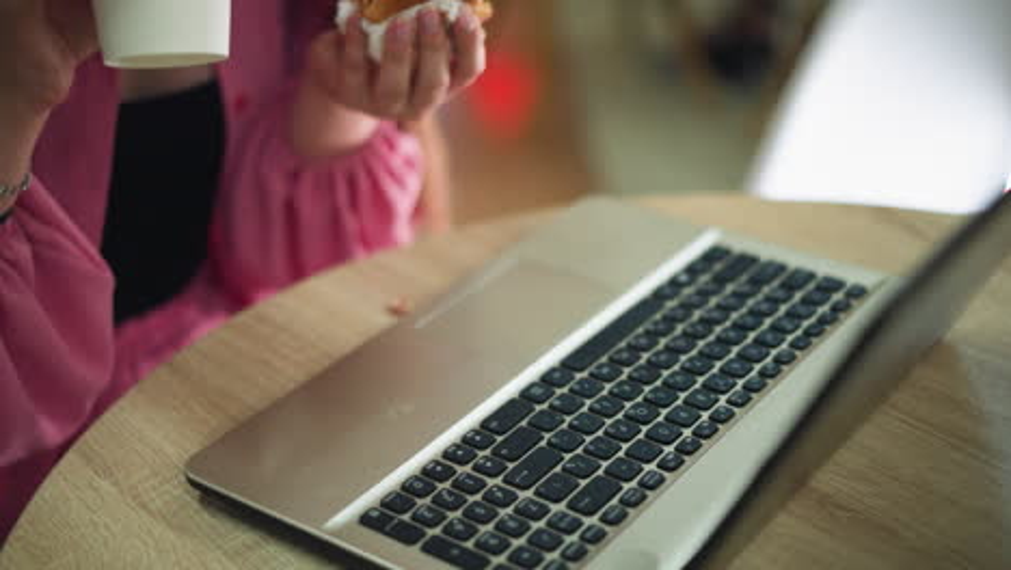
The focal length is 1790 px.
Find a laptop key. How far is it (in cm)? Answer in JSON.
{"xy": [612, 335], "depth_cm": 120.3}
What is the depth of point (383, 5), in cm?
117.6
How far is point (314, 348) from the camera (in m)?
1.267
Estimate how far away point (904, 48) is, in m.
1.782
